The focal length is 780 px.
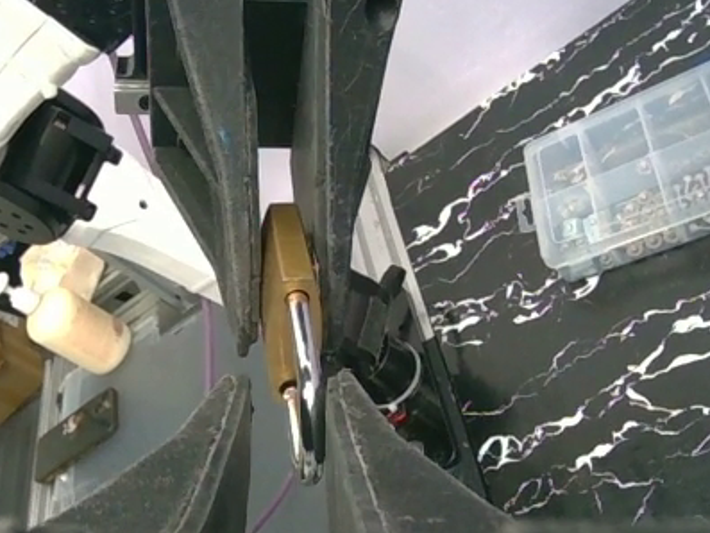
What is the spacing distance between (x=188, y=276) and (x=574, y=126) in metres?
0.357

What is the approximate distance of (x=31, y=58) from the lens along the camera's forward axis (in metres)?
0.366

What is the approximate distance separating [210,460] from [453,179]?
2.387 ft

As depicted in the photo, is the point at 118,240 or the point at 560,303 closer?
the point at 118,240

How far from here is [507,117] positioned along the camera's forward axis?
2.650ft

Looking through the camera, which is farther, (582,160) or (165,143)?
(582,160)

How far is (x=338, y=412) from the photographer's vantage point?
118mm

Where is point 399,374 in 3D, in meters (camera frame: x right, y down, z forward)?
(0.036, 0.091, 0.658)

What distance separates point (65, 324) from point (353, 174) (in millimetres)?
835

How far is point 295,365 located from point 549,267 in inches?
21.54

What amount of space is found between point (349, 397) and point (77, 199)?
0.423 metres

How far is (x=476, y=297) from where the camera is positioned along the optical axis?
27.82 inches

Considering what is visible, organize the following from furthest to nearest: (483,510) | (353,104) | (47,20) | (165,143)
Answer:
(47,20), (165,143), (353,104), (483,510)

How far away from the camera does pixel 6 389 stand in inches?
99.95

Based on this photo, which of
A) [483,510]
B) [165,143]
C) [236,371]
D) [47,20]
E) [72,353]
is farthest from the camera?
[72,353]

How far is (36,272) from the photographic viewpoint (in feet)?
3.400

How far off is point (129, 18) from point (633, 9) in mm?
605

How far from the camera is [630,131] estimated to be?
0.654 metres

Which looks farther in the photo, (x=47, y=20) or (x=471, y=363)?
(x=471, y=363)

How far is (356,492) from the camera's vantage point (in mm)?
87

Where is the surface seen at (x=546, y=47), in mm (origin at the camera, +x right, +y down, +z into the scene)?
(196, -226, 822)

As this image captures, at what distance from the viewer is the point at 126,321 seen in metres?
1.042

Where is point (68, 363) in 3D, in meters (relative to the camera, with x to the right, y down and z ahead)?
(-0.407, 0.138, 1.071)
